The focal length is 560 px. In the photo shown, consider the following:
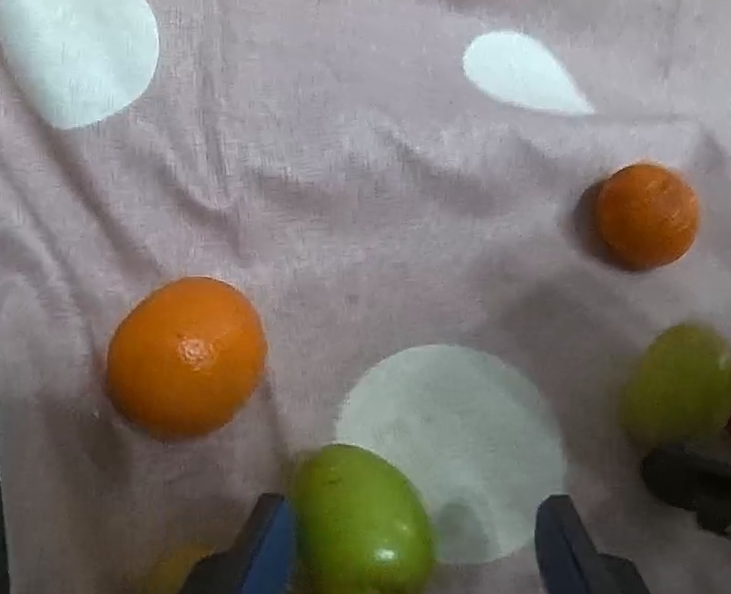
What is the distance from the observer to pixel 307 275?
7.50 inches

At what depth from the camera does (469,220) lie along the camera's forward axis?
0.203 m

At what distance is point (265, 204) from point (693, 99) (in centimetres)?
26.5

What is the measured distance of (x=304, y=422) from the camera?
0.516 feet

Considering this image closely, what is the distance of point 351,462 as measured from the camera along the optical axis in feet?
0.408

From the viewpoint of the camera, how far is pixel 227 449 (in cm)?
15.1

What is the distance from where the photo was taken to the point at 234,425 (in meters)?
0.156

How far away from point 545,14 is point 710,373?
19.6 cm

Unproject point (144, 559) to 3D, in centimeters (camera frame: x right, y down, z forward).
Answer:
(-5.9, 6.5, 12.5)

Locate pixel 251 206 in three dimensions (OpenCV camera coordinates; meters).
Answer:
(-0.038, -0.030, 0.180)

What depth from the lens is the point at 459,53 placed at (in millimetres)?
231

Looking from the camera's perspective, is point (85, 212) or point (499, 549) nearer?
point (499, 549)

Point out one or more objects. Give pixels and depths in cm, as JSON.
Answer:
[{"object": "pink dotted cloth", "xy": [332, 74], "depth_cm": 19.5}, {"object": "green fruit", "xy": [365, 528], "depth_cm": 11.2}]

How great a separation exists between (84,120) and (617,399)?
19.0 cm

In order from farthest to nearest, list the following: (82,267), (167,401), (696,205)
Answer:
(696,205) → (82,267) → (167,401)

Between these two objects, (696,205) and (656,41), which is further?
(656,41)

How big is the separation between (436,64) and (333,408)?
151 millimetres

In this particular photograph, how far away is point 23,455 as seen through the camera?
10.9cm
